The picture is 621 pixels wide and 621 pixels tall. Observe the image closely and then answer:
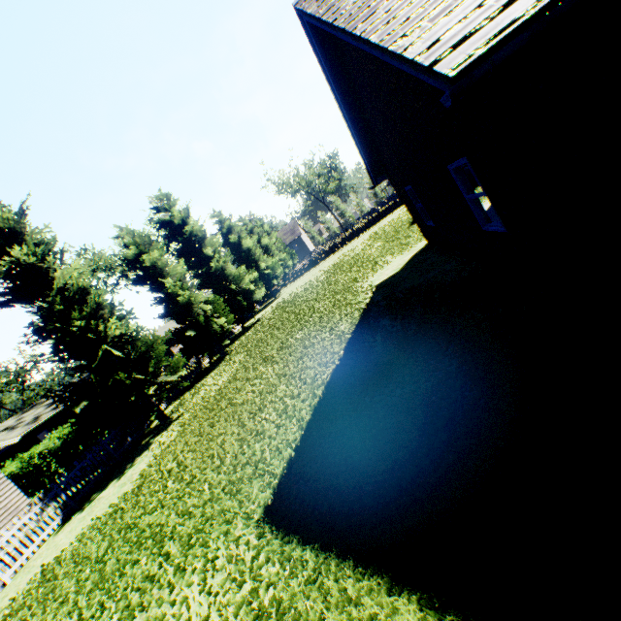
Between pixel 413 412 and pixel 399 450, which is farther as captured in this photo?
pixel 413 412

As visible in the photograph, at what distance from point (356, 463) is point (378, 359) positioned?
2560 mm

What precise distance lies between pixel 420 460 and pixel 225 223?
34.9 meters

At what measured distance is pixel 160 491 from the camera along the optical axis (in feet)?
25.6

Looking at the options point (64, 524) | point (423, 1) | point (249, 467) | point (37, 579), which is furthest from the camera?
point (64, 524)

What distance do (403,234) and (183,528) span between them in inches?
693

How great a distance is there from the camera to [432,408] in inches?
169

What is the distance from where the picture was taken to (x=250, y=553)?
4.12 m

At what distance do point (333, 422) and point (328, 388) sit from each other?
4.30 ft

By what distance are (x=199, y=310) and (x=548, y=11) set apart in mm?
20802

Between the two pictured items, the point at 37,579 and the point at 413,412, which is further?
the point at 37,579

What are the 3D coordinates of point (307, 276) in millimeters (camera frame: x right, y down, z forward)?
(-406, -4115, 37094)

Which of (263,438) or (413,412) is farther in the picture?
(263,438)

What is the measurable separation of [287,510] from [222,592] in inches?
45.4

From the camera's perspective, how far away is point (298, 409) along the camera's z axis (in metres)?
6.81

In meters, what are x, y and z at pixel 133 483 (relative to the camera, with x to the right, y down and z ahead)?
(-5.48, 5.36, 9.60)

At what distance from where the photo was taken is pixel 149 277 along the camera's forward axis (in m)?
20.2

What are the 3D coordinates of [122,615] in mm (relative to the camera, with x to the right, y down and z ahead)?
(-2761, 4488, 4566)

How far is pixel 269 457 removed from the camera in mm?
5965

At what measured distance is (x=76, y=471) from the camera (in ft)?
39.4

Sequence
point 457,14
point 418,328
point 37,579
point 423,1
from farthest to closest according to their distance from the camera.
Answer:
point 37,579
point 418,328
point 423,1
point 457,14

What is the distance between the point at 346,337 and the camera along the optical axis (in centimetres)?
899

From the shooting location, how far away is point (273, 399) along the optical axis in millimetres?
8539
